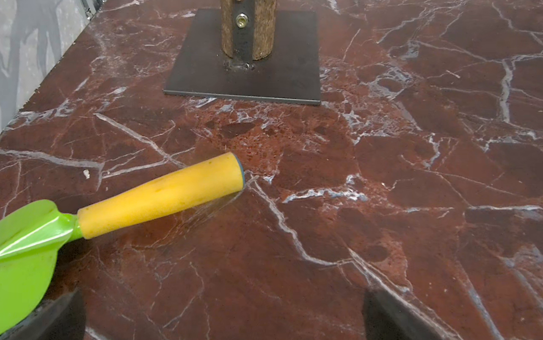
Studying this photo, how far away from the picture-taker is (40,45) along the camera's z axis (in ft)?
1.017

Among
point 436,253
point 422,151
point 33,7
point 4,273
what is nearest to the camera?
point 4,273

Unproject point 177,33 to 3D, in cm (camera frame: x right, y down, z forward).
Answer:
(-10.9, -14.7, 30.3)

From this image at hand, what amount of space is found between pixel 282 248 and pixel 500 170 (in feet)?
0.533

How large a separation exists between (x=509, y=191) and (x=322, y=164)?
11.8 centimetres

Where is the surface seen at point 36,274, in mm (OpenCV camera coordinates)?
(-123, 52, 135)

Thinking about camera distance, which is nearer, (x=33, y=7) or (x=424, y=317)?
(x=424, y=317)

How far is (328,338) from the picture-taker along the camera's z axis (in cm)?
15.9

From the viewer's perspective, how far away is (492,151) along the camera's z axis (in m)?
0.234

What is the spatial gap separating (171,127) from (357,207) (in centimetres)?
15.1

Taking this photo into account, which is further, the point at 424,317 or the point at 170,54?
the point at 170,54

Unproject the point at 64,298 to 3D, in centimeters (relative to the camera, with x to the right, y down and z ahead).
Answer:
(-6.2, 3.6, 8.0)

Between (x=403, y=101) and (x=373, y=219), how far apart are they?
0.370ft

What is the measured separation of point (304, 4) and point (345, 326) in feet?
1.058

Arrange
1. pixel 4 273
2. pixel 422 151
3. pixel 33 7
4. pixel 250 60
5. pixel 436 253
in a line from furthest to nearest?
pixel 33 7 > pixel 250 60 > pixel 422 151 > pixel 436 253 > pixel 4 273

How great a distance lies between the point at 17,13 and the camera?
27.3cm

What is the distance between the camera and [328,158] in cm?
22.1

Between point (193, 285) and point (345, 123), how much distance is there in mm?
162

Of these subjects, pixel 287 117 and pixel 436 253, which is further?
pixel 287 117

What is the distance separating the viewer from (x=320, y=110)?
0.248m

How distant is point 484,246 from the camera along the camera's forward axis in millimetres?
194

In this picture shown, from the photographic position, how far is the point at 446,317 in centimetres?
17.1

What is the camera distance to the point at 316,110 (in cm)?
24.8
